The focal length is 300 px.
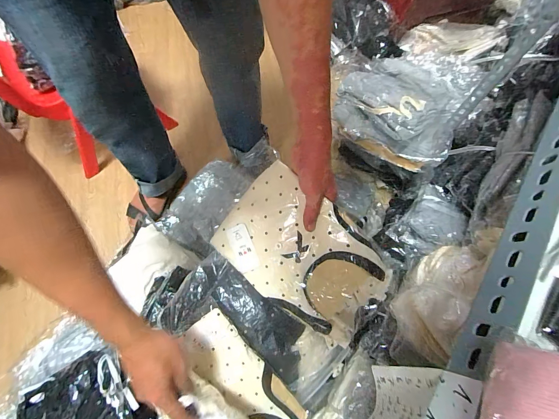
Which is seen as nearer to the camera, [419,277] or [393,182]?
[419,277]

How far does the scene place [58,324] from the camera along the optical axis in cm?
67.4

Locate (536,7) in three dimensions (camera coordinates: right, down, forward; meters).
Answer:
(0.894, -0.702, 1.029)

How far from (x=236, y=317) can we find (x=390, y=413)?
304 mm

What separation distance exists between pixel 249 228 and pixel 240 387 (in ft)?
0.858

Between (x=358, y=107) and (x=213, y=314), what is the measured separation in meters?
0.554

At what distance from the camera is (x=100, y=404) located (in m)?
0.506

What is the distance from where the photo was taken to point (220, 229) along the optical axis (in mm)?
529

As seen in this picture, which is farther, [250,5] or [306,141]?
[250,5]

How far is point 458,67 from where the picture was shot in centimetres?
79.8

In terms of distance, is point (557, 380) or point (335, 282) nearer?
point (557, 380)

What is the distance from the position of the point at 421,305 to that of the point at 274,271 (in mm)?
225

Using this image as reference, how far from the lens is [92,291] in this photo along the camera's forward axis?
1.048ft

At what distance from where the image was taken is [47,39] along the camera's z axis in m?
0.425

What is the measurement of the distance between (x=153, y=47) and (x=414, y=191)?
1.112 metres

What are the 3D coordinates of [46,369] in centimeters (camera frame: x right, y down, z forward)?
(-44.3, 30.5, 56.8)

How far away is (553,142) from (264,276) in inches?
15.72

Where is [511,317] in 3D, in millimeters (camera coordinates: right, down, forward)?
(142, 66, 181)

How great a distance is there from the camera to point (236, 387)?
48.9 cm

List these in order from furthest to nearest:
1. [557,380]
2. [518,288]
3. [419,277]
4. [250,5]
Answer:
1. [250,5]
2. [419,277]
3. [518,288]
4. [557,380]

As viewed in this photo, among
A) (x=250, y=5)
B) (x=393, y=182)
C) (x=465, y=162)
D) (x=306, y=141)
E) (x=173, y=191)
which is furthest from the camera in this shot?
(x=173, y=191)

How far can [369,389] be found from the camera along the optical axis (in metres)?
0.408

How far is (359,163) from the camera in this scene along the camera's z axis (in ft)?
2.630
